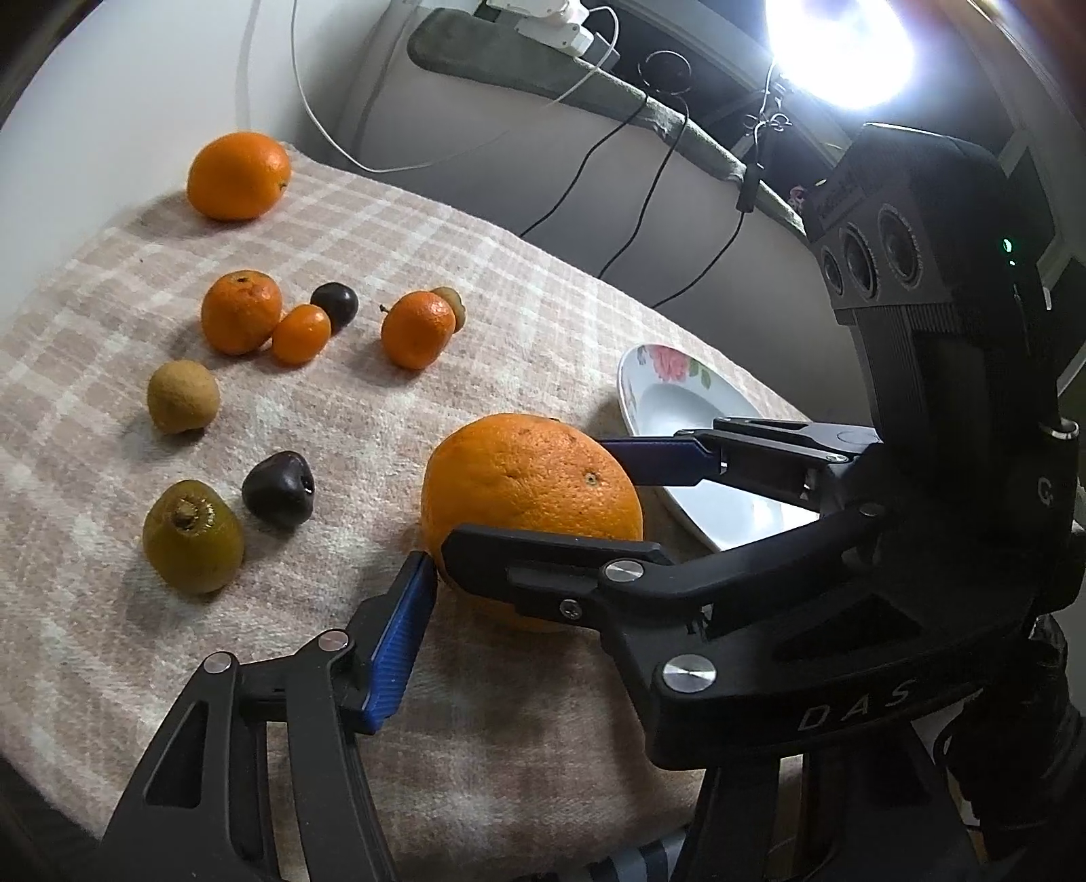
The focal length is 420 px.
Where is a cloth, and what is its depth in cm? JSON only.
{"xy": [510, 764], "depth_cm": 10.7}
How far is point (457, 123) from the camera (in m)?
0.374
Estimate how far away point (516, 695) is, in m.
0.125
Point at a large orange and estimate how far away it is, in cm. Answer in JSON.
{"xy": [507, 469], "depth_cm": 11.1}
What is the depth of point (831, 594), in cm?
5.2
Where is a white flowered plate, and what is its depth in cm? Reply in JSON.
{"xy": [669, 393], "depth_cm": 27.0}
